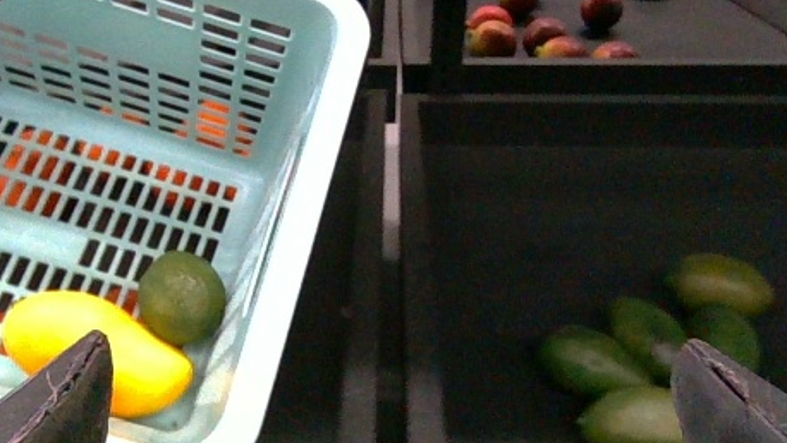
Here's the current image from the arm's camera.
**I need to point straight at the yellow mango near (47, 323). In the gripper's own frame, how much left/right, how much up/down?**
You'd move 18.9 centimetres to the left and 20.7 centimetres down.

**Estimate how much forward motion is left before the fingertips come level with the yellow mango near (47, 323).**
Estimated 25.6 centimetres.

